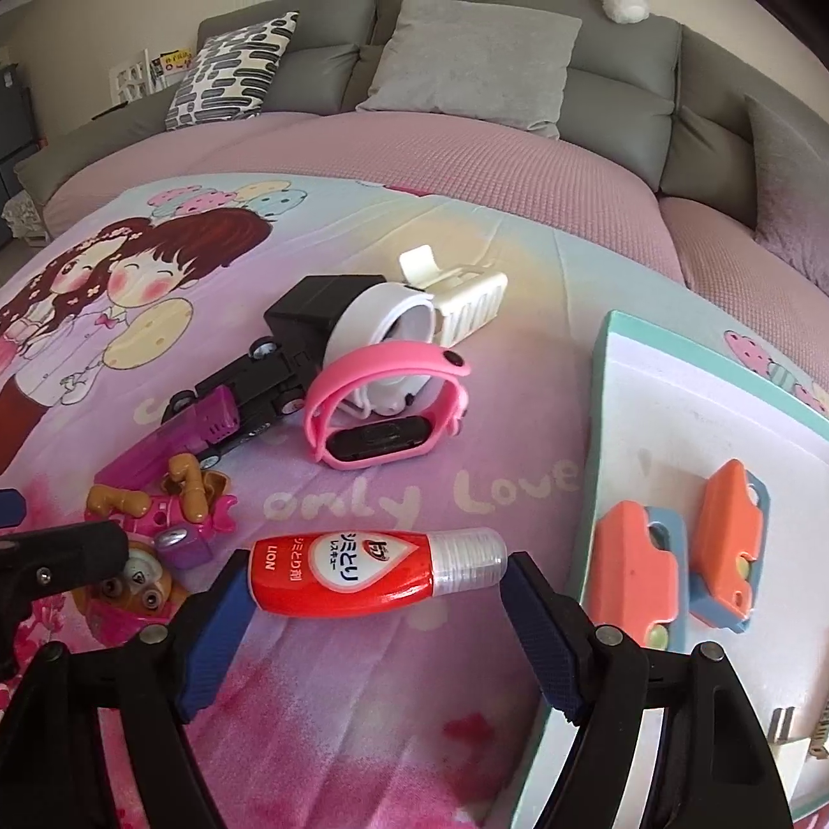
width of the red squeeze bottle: 2.2 centimeters
